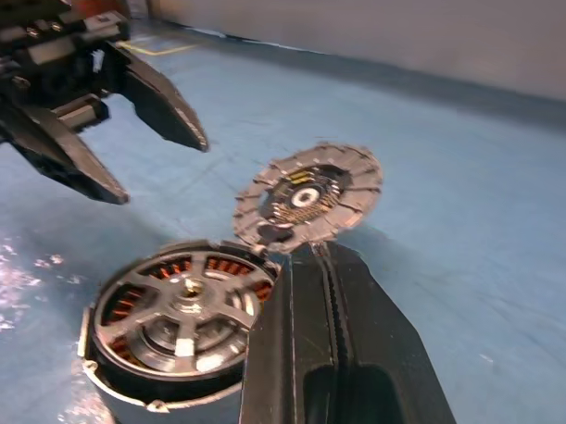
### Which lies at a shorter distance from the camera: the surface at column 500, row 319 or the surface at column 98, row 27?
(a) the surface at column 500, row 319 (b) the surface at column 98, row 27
b

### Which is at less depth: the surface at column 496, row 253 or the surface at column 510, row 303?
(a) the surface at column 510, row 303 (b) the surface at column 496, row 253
a

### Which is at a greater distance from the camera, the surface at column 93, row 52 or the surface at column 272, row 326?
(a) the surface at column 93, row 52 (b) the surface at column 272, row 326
a

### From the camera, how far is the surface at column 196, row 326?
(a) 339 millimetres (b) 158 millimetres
b

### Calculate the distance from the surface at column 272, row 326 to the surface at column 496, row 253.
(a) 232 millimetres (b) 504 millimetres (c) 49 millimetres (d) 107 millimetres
a

